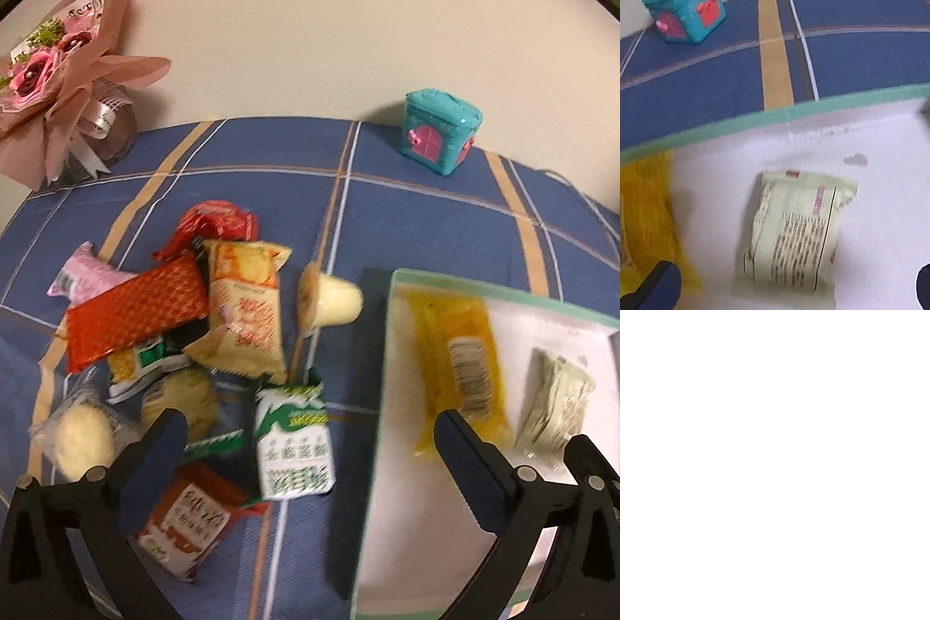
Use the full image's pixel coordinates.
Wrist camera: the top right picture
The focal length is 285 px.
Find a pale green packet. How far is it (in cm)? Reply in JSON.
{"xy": [796, 234], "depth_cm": 16.3}
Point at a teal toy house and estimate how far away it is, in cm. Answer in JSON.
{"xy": [685, 5], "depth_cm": 26.2}
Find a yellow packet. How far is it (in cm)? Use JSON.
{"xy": [639, 220], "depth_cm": 15.7}
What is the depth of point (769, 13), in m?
0.32
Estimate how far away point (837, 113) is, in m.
0.21
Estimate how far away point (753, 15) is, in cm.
32.4
